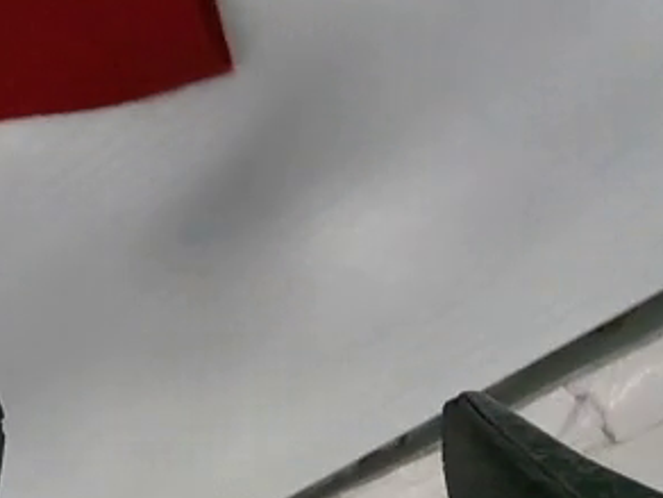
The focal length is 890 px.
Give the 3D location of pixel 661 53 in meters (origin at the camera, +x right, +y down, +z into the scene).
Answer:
(0.065, -0.038, 0.184)

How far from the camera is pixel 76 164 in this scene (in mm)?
196

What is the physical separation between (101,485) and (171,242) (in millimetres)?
79

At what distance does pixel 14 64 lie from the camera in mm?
185

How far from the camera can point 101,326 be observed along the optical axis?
0.704 feet

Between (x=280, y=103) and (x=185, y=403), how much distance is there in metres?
0.08

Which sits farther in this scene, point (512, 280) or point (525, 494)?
point (512, 280)

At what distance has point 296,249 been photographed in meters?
0.20

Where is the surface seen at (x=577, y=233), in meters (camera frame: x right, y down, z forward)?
(0.054, -0.003, 0.201)

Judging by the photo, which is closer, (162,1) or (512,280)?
(162,1)

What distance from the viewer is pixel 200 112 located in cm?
19.1

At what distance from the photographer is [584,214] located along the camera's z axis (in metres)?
0.20

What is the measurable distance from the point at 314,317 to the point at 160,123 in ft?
0.19

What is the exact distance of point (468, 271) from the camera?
0.21 metres

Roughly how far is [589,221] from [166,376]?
0.11m

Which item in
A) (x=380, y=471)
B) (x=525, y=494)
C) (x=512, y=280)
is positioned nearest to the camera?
(x=525, y=494)

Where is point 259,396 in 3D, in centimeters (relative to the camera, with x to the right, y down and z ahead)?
(-1.8, 3.7, 22.3)

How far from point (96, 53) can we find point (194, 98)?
2.2 cm

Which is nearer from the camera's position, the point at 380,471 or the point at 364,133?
the point at 364,133

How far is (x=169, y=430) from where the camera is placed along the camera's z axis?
22.8 cm

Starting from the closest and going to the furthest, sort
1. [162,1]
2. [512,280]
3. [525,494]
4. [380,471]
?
[525,494], [162,1], [512,280], [380,471]

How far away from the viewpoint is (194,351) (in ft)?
0.71

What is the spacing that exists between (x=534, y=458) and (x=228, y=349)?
11.9cm
